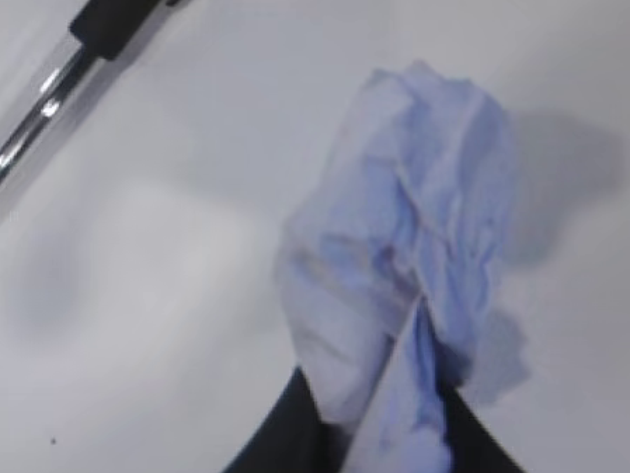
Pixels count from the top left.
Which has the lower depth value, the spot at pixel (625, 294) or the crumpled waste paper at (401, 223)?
The crumpled waste paper at (401, 223), I think.
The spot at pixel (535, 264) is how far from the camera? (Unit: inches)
Maybe 6.3 inches.
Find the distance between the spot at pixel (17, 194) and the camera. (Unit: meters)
Approximately 0.159 meters.
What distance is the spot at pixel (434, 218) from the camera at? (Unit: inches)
3.6 inches or so.
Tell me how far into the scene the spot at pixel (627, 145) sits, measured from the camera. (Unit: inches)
Its depth is about 6.0 inches.
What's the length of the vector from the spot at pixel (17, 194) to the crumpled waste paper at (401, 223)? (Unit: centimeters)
10.3 centimeters
